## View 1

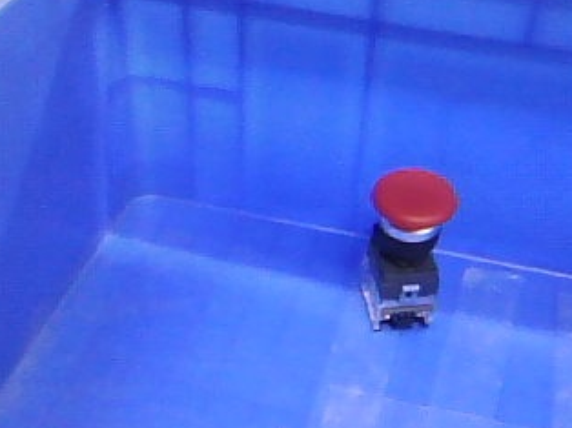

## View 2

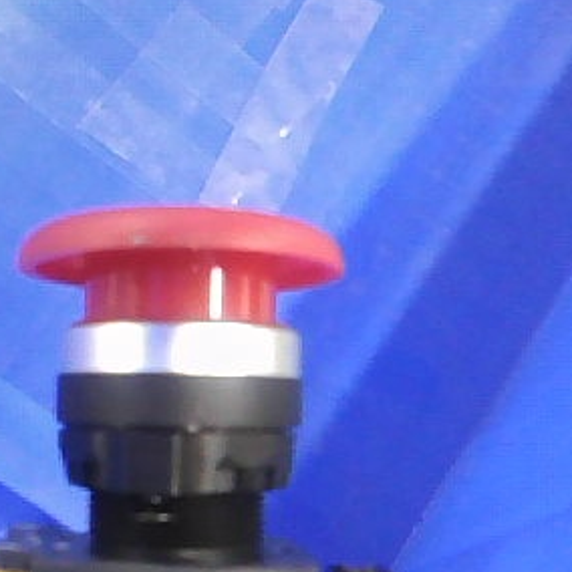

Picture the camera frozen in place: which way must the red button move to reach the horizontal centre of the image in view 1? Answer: left
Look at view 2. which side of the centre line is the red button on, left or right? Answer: left
